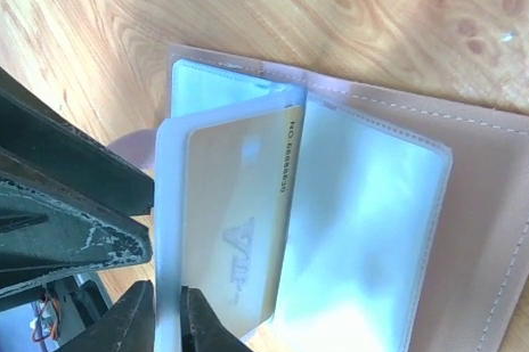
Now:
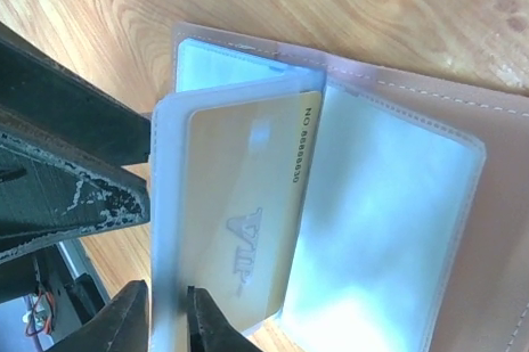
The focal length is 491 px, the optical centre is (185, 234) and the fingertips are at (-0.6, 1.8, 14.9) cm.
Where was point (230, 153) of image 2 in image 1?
[225, 167]
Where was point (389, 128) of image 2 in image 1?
[365, 138]
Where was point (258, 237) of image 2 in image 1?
[251, 246]
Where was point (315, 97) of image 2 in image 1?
[297, 111]
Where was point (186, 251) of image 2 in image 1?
[188, 260]
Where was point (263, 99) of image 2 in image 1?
[252, 116]
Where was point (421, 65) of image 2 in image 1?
[391, 81]
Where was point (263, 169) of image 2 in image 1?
[255, 181]
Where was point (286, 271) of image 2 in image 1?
[275, 275]
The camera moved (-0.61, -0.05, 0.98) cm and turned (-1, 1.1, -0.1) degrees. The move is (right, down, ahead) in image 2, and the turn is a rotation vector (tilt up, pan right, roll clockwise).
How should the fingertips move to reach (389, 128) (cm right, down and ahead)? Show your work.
Match in image 1: (365, 138)
Lens distortion: small
Without the rotation = (365, 138) rotated by (1, -1.1, 0.1) degrees = (355, 130)
Disparity in x = 355 - 389 = -34 px
Pixels from centre = 355 - 185 = 170 px
Depth = (focal length · move right - pixels from centre · move ahead) / disparity = (491 · (-0.61) - 170 · 0.98) / (-34) = (-299.51 - 166.6) / (-34) = -466.11 / (-34) = 13.7 cm
Right of the camera = (x - centre x) · depth / focal length = (389 - 185) · 13.7 / 491 = 5.7 cm
Down from the camera = (y - centre y) · depth / focal length = (128 - 234) · 13.7 / 491 = -3.0 cm
Offset = (right, down, depth) - fingertips = (5.7, -3.0, 13.7) - (-0.6, 1.8, 14.9) = (6.3, -4.8, -1.2) cm
Between the fingers? no
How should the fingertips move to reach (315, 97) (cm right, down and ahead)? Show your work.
Match in image 1: (297, 111)
Lens distortion: small
Without the rotation = (297, 111) rotated by (1, -1.1, 0.1) degrees = (288, 103)
Disparity in x = 288 - 315 = -27 px
Pixels from centre = 288 - 185 = 103 px
Depth = (focal length · move right - pixels from centre · move ahead) / disparity = (491 · (-0.61) - 103 · 0.98) / (-27) = (-299.51 - 100.94) / (-27) = -400.45 / (-27) = 14.8 cm
Right of the camera = (x - centre x) · depth / focal length = (315 - 185) · 14.8 / 491 = 3.9 cm
Down from the camera = (y - centre y) · depth / focal length = (97 - 234) · 14.8 / 491 = -4.1 cm
Offset = (right, down, depth) - fingertips = (3.9, -4.1, 14.8) - (-0.6, 1.8, 14.9) = (4.5, -5.9, -0.1) cm
Between the fingers? no
